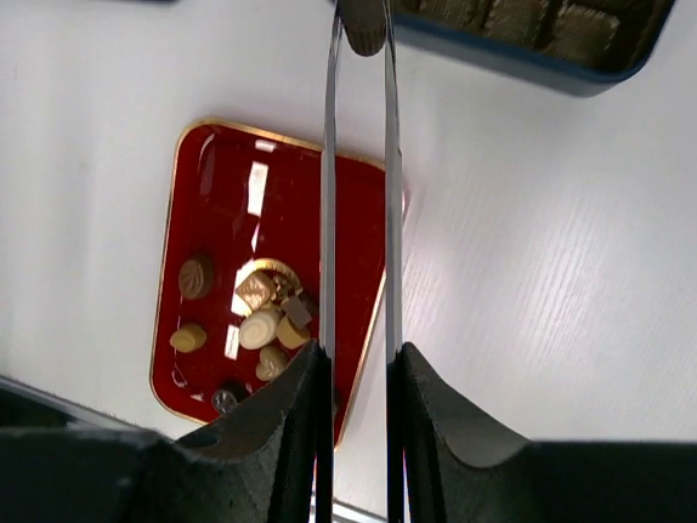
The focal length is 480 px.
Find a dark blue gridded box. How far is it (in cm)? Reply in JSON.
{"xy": [579, 47], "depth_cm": 28.5}
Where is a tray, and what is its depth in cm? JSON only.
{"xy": [244, 182], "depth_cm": 34.8}
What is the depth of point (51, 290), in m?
0.41
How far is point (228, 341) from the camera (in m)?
0.39
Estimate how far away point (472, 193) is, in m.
0.32
